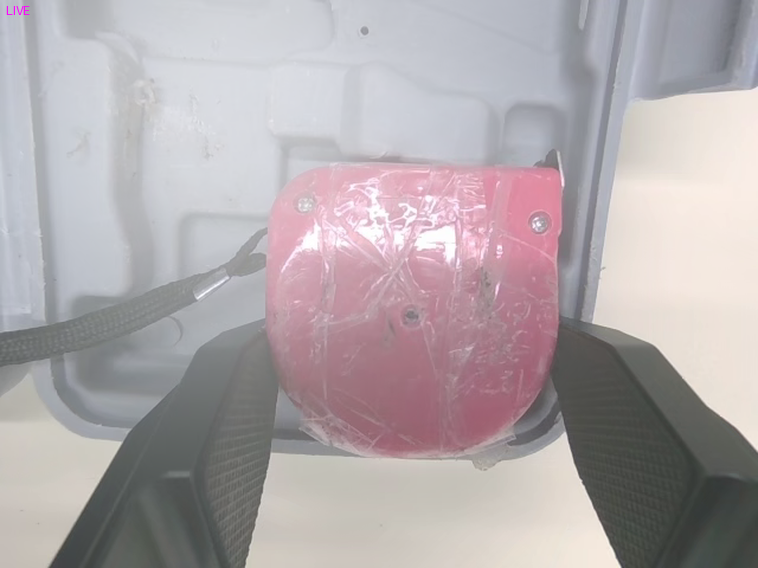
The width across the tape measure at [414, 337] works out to 2 inches.
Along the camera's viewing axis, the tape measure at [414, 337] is 3 inches out.
